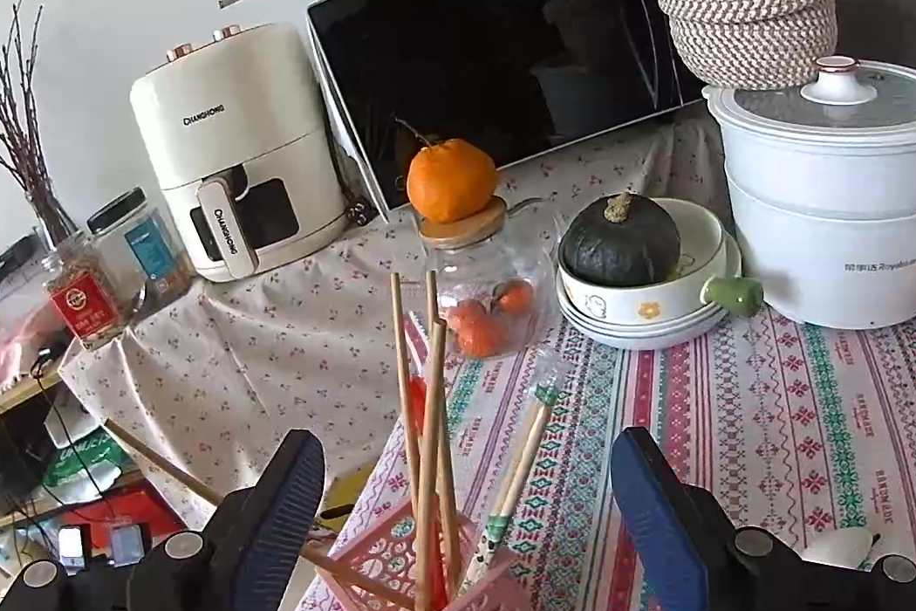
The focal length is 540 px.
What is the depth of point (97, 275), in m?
0.586
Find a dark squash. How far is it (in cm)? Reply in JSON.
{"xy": [624, 243], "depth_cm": 41.5}
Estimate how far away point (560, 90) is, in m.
0.554
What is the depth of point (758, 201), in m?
0.369
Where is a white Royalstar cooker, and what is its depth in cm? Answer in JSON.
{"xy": [837, 168], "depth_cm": 29.0}
